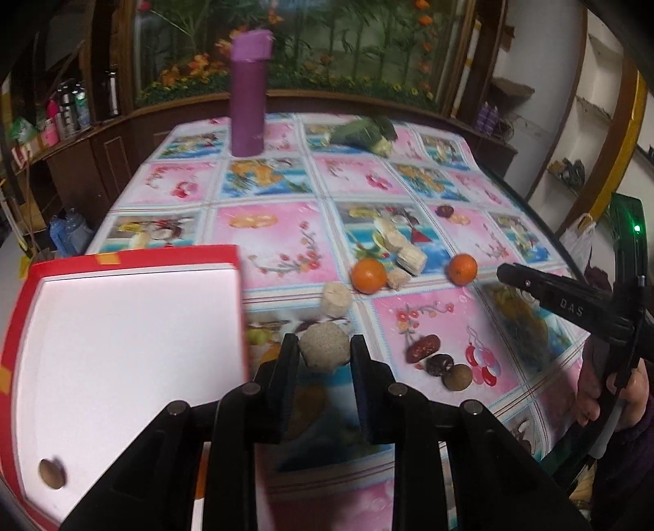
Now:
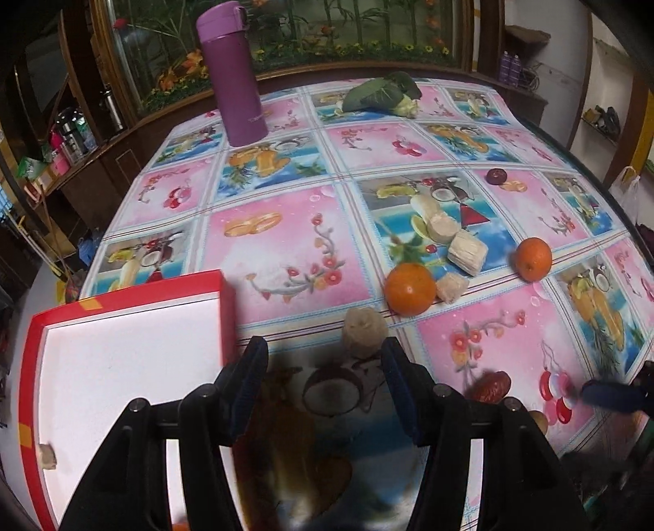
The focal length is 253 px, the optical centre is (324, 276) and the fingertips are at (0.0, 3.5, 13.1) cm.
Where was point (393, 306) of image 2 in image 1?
[356, 286]
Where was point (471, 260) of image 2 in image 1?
[413, 263]
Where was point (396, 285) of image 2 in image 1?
[360, 270]
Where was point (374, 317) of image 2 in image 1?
[344, 289]
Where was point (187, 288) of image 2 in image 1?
[208, 257]
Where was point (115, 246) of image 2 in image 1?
[124, 218]
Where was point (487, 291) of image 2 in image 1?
[425, 287]
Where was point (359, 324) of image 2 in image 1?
[334, 291]
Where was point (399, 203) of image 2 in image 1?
[365, 222]
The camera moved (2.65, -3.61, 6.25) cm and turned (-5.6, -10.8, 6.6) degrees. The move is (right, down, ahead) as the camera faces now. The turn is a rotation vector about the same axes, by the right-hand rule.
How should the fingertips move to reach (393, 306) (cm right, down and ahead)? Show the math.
Same point in image 1: (356, 286)
Lens distortion: small
Corrected for the turn = (356, 286) rotated by (5.6, 10.8, -6.6) degrees = (406, 254)
Shift in y = 254 − 306 = -52 px
Pixels from centre = 254 − 276 = -22 px
Depth = (focal length × move down − pixels from centre × move ahead) ÷ shift = (253 × (-3.61) − (-22) × 6.25) ÷ (-52) = (-913.33 − (-137.5)) ÷ (-52) = -775.83 ÷ (-52) = 14.9 cm
Right of the camera ≈ 4.2 cm
Down from the camera ≈ 1.9 cm
Offset = (right, down, depth) − fingertips = (4.2, 1.9, 14.9) − (0.0, 3.5, 13.1) = (4.2, -1.6, 1.8) cm
Would closing now pinch that exact spot? no
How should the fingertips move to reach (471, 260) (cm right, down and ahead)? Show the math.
Same point in image 1: (413, 263)
Lens distortion: large, but it has little effect on this depth
Corrected for the turn = (413, 263) rotated by (5.6, 10.8, -6.6) degrees = (469, 221)
Shift in y = 221 − 260 = -39 px
Pixels from centre = 221 − 276 = -55 px
Depth = (focal length × move down − pixels from centre × move ahead) ÷ shift = (253 × (-3.61) − (-55) × 6.25) ÷ (-39) = (-913.33 − (-343.75)) ÷ (-39) = -569.58 ÷ (-39) = 14.6 cm
Right of the camera ≈ 9.6 cm
Down from the camera ≈ -1.0 cm
Offset = (right, down, depth) − fingertips = (9.6, -1.0, 14.6) − (0.0, 3.5, 13.1) = (9.6, -4.5, 1.5) cm
Would closing now pinch that exact spot? no
